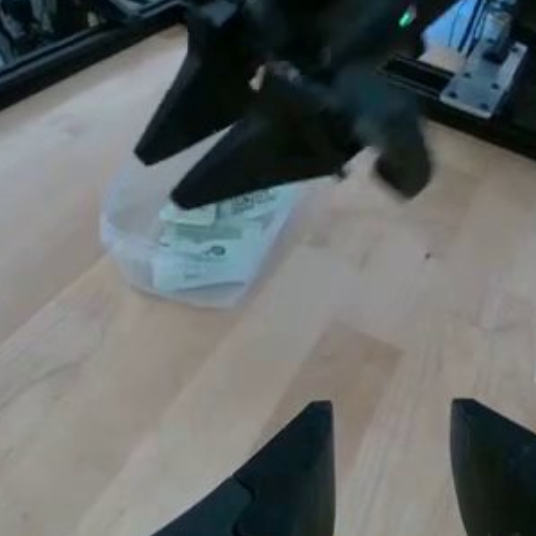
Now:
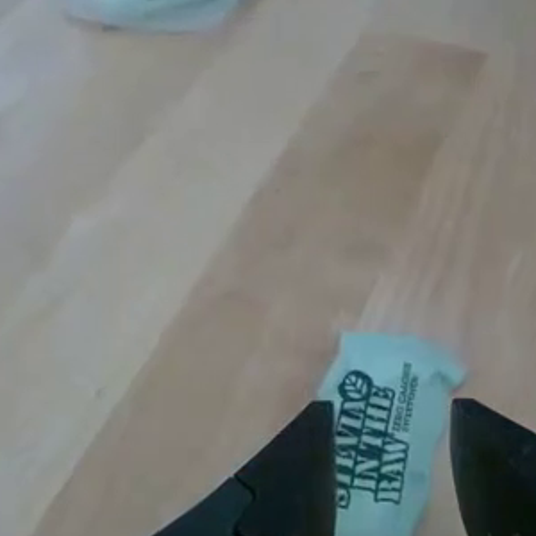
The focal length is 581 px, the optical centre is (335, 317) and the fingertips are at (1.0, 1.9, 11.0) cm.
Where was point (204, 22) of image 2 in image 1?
[225, 302]
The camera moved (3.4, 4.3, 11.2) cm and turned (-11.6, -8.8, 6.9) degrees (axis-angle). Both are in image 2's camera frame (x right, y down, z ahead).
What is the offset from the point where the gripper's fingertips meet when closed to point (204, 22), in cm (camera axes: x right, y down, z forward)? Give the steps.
In image 1: (225, 302)
Lens distortion: small
Corrected for the turn = (225, 302) rotated by (11.6, 8.8, -6.9) degrees = (306, 192)
Shift in y = 192 - 22 = 170 px
Pixels from centre = 192 - 317 = -125 px
Depth = (focal length · move down - pixels from centre · move ahead) / shift = (581 · 4.3 - (-125) · 11.2) / 170 = (2498.3 - (-1400)) / 170 = 3898.3 / 170 = 22.9 cm
Right of the camera = (x - centre x) · depth / focal length = (204 - 335) · 22.9 / 581 = -5.2 cm
Down from the camera = (y - centre y) · depth / focal length = (22 - 317) · 22.9 / 581 = -11.6 cm
Offset = (right, down, depth) - fingertips = (-5.2, -11.6, 22.9) - (1.0, 1.9, 11.0) = (-6.2, -13.5, 11.9) cm
Between the fingers? no
